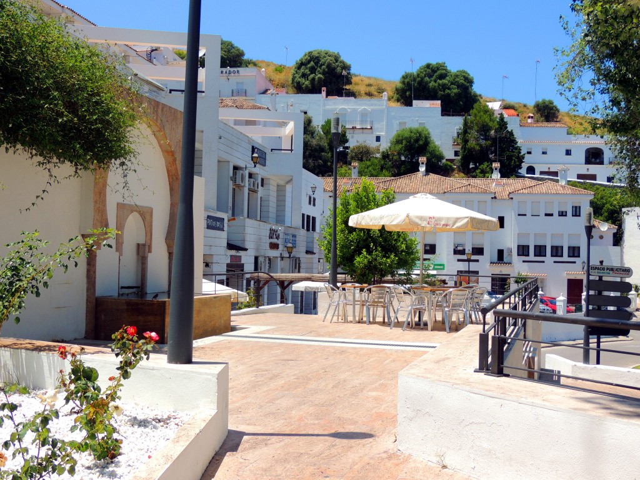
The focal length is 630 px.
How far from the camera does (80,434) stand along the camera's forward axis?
176 inches

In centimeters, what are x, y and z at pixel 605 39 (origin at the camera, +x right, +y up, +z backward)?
(372, 262, -818)

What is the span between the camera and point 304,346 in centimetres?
1009

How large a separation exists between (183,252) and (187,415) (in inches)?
53.1

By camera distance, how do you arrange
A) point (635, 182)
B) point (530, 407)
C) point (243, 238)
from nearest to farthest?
point (530, 407), point (635, 182), point (243, 238)

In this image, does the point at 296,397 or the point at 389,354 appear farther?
the point at 389,354

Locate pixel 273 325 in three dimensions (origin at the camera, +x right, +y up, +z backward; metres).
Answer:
(-0.99, -1.81, -13.29)

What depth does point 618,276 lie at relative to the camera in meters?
16.8

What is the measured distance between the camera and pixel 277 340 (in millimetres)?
10648

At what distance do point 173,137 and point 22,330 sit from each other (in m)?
4.59

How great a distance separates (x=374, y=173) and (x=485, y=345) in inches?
2833

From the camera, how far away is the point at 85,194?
9531mm

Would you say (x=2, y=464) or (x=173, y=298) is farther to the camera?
(x=173, y=298)

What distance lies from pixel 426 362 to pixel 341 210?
737 inches

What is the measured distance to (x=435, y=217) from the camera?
12578 mm

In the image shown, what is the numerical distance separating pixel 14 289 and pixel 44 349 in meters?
0.68

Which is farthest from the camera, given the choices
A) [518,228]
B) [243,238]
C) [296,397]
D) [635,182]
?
[518,228]

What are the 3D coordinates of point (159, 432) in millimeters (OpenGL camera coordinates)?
(-1161, -1391, -4523)

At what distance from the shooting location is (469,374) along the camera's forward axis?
17.0 feet

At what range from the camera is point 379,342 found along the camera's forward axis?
1065 cm

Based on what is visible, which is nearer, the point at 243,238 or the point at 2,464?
the point at 2,464

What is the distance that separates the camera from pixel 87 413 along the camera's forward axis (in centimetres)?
394

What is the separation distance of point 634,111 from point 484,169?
233 feet
